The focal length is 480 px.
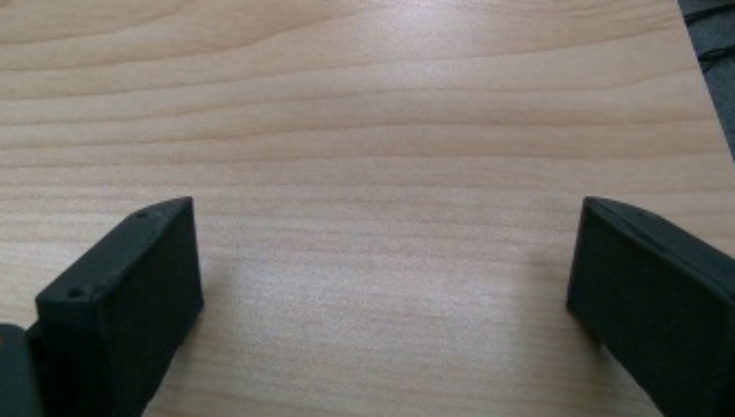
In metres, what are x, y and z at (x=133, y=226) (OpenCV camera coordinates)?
(-0.038, 0.003, 0.076)

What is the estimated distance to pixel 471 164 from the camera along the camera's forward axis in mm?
121

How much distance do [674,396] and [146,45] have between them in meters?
0.146

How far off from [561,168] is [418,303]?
0.168 feet

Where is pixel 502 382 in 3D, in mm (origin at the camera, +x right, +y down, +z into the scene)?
(27, 35, 98)

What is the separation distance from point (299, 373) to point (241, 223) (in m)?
0.036

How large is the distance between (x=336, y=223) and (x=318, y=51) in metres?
0.055

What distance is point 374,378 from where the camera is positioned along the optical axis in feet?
0.319

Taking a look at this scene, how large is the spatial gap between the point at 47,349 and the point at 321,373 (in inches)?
2.01

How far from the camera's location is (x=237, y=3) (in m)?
0.144

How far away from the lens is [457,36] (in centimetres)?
14.1

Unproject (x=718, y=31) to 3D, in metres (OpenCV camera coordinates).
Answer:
(0.839, -0.424, 1.170)

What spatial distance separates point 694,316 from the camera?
0.214 ft

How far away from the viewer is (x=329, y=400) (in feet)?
0.311

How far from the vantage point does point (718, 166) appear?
0.124 meters

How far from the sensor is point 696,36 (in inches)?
45.68

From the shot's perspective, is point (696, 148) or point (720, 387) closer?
point (720, 387)

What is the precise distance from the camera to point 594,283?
8.4 cm

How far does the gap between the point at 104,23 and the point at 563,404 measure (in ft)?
0.513

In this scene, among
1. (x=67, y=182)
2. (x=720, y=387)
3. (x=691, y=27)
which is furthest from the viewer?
(x=691, y=27)

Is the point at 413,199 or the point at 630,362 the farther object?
the point at 413,199

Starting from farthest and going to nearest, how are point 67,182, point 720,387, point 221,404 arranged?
point 67,182
point 221,404
point 720,387

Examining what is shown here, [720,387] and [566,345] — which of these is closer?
[720,387]
